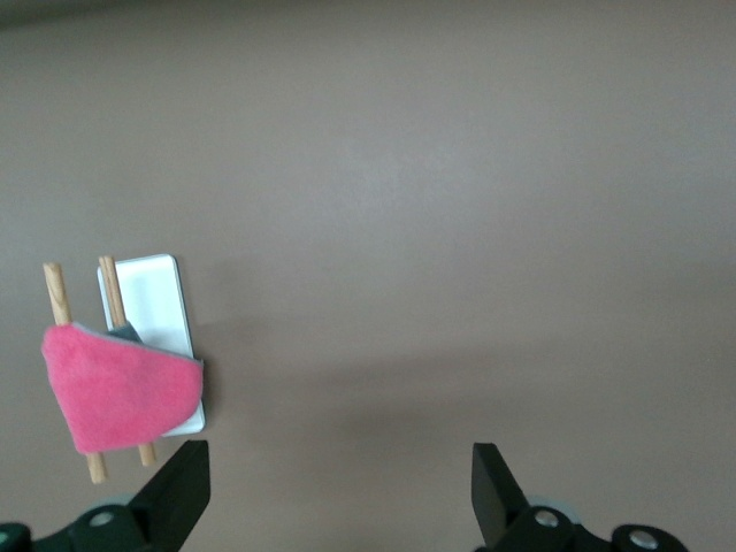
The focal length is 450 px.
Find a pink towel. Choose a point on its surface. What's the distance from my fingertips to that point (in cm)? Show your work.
Where the fingertips would meet: pixel (343, 449), depth: about 16.4 cm
Pink towel: pixel (123, 391), depth: about 48.4 cm
Ahead = object depth - fingertip depth = 48.4 - 16.4 = 32.0 cm
Right of the fingertips: about -26.1 cm
Down from the fingertips: about 5.9 cm
Straight-line distance = sqrt(ahead^2 + right^2 + down^2) = sqrt(32.0^2 + (-26.1)^2 + 5.9^2) = 41.7 cm
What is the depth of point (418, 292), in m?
0.56
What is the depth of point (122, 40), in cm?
56.5
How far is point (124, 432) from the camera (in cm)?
48.7
